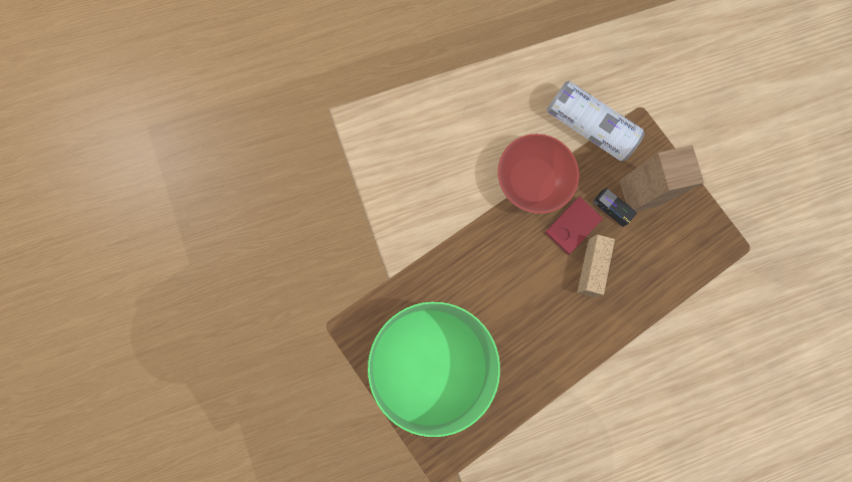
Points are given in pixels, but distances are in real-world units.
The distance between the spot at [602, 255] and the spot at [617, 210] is 8 centimeters.
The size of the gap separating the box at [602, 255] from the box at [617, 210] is 4 centimeters.
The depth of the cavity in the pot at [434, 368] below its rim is 8 centimeters.
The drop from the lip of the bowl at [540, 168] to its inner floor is 3 centimeters.
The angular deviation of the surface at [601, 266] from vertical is 90 deg.
